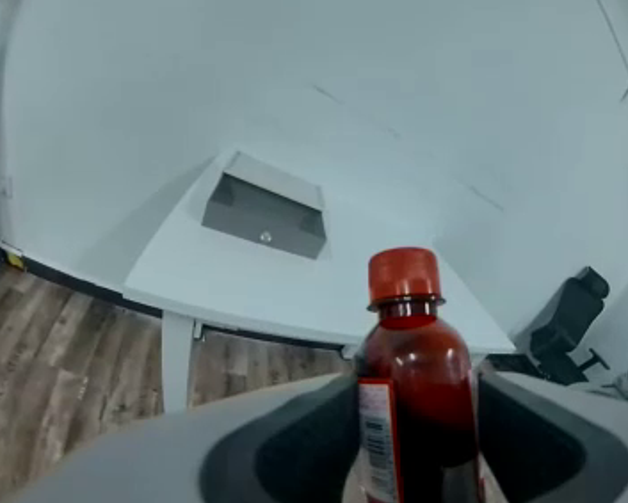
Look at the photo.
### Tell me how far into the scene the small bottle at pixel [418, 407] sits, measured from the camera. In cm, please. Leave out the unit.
9.0

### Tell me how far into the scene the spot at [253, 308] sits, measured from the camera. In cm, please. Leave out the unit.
36.5

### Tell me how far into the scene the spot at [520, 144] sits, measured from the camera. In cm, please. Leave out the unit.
76.3

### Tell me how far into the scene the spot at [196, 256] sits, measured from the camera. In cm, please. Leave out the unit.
40.0

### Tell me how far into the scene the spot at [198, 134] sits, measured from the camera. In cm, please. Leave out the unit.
72.3

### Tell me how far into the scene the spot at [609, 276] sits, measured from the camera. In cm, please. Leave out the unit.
124.5

